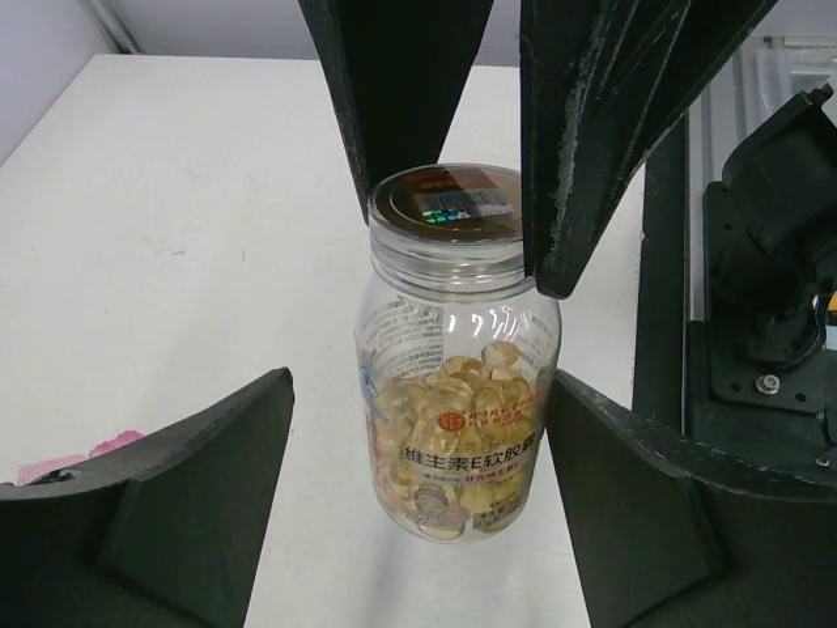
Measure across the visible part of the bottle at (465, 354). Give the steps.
True size: about 4.7 cm
Edges: (356, 342), (555, 364)
Size in pixels = sqrt((555 - 356)^2 + (364 - 342)^2) = 200 px
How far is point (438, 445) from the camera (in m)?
0.122
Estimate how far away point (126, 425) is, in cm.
40.2
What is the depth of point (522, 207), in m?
0.094
